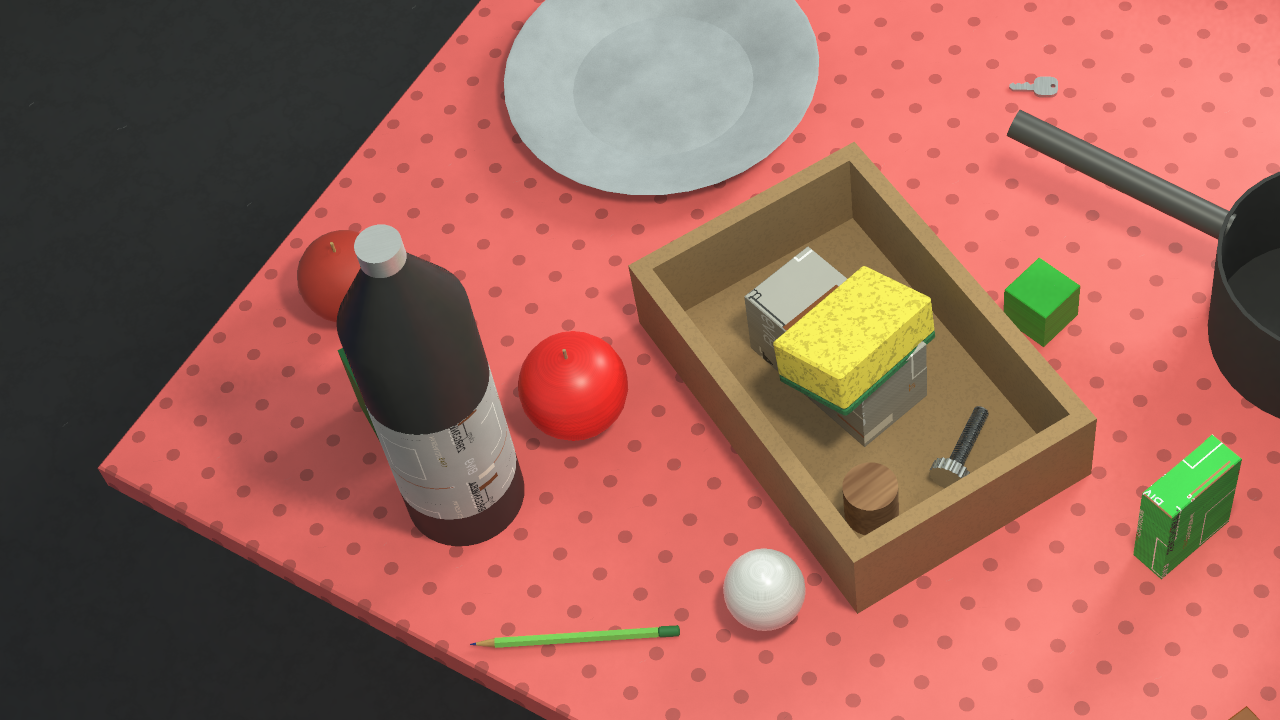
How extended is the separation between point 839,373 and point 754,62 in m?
0.40

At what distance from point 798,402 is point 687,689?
24.2 cm

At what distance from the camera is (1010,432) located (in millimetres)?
1632

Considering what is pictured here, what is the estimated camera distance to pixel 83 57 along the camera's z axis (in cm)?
298.7

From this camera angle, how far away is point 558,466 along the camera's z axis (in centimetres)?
166.3

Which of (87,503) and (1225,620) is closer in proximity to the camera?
(1225,620)

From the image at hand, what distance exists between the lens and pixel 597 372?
162.3 centimetres

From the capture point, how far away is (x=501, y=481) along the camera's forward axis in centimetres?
159.6

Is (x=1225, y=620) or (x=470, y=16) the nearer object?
(x=1225, y=620)

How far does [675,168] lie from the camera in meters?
1.79

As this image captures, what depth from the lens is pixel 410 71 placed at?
2.91m

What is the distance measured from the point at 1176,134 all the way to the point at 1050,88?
0.11 m

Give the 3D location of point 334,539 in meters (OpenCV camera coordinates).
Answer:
(-0.224, 0.132, 1.650)

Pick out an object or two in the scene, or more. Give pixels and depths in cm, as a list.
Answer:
- bottle [429, 392]: 146.7 cm
- ball [764, 589]: 152.7 cm

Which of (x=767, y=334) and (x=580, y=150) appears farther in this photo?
(x=580, y=150)

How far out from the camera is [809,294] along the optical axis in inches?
64.36

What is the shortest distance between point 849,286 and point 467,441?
299 millimetres

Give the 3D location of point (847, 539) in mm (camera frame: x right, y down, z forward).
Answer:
(140, 121, 1517)
